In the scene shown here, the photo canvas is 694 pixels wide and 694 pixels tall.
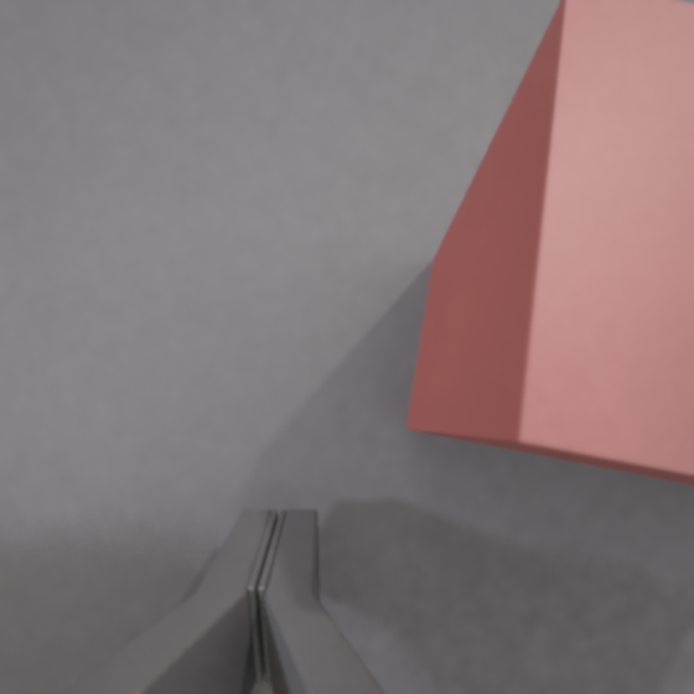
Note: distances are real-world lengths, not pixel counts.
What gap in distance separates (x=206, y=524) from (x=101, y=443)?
0.038 meters

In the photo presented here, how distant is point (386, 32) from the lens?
13.7cm

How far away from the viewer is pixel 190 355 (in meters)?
0.116

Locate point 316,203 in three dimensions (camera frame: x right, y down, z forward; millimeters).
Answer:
(-10, -45, 125)

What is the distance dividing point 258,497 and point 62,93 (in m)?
0.149

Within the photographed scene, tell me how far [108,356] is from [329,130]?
0.325ft

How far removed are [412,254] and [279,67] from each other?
81 mm

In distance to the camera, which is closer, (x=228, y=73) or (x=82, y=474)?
(x=82, y=474)

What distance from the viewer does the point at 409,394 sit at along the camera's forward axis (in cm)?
11.3

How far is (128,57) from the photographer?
136mm

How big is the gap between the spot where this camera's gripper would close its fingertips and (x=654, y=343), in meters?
0.087

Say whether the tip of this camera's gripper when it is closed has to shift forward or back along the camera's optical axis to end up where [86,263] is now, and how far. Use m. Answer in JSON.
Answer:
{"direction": "forward", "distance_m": 0.028}

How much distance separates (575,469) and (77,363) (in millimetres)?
145

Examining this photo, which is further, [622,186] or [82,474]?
[82,474]

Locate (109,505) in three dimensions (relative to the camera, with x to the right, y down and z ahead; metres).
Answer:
(-0.065, 0.043, 0.108)

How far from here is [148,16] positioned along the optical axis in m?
0.140

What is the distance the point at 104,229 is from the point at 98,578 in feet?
0.331

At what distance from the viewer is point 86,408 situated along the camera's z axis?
113 mm

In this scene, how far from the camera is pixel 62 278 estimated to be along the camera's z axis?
121 millimetres

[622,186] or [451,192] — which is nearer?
[622,186]

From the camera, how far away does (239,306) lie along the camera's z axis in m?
0.119

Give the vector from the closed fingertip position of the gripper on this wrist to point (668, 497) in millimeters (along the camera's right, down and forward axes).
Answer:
(103, -8, 13)

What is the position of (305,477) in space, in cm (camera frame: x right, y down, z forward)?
(-1.1, 3.6, 10.9)

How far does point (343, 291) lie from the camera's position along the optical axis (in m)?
0.119

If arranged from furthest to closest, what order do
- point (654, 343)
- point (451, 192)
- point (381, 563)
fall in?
point (451, 192)
point (381, 563)
point (654, 343)

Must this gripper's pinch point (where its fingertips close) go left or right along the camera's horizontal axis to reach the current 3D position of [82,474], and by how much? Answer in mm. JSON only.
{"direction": "left", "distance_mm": 58}

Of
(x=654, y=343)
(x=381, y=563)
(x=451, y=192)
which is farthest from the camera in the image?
(x=451, y=192)
